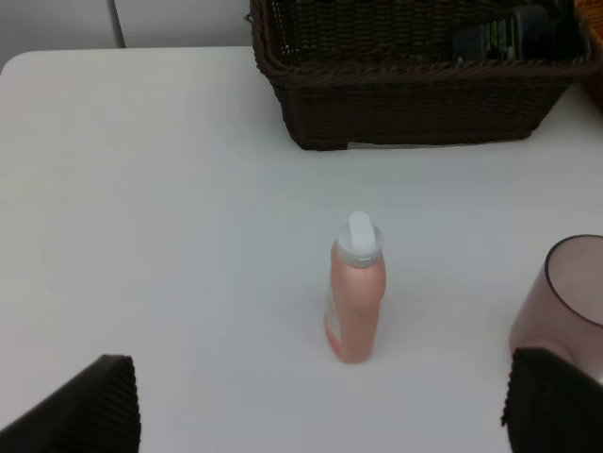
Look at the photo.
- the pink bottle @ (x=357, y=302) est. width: 1.4 inches.
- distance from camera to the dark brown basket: 19.6 inches.
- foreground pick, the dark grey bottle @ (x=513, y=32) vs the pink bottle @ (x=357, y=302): The pink bottle.
